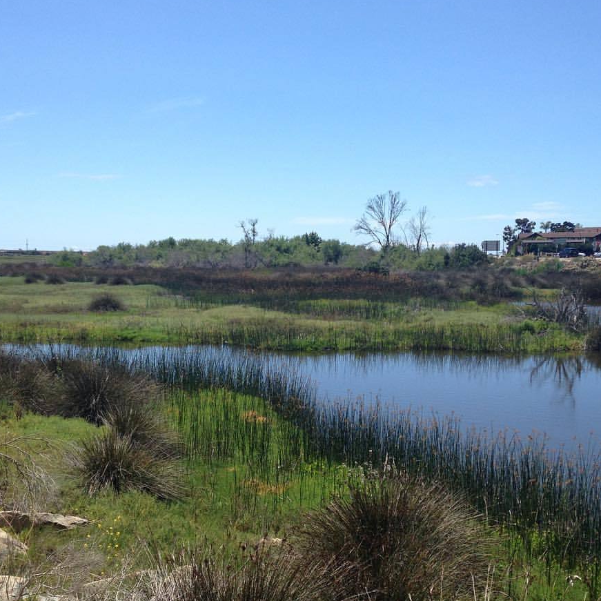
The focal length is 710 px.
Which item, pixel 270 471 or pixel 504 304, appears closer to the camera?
pixel 270 471

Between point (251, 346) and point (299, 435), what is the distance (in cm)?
1292

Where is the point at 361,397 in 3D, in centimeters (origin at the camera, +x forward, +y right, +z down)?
(1273, 110, 174)

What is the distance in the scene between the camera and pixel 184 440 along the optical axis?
1154 centimetres

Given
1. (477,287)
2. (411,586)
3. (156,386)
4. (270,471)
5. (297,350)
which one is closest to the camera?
(411,586)

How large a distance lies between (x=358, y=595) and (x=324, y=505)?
9.36 ft

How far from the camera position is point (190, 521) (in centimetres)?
825

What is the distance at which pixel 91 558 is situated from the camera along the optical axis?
19.2 feet

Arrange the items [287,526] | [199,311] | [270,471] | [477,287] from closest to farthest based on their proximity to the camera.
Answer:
[287,526]
[270,471]
[199,311]
[477,287]

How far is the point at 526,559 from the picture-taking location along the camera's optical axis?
7.54 metres

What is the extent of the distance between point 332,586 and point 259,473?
17.6ft

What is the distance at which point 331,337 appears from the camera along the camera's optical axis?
2690cm

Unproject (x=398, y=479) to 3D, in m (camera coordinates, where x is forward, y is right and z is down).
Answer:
(7.01, 0.97, 1.78)

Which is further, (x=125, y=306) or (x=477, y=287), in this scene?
(x=477, y=287)

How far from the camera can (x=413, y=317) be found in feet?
105

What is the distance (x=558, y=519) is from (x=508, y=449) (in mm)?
3264

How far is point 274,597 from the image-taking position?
4.75 meters

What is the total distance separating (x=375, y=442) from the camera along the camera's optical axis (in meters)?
11.3

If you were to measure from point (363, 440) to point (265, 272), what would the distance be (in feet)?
156

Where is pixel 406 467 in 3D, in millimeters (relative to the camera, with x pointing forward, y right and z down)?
(9328, 1401, 2203)

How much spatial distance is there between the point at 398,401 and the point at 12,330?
1526 centimetres

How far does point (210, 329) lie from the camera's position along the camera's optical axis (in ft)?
89.7

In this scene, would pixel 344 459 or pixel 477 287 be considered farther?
pixel 477 287
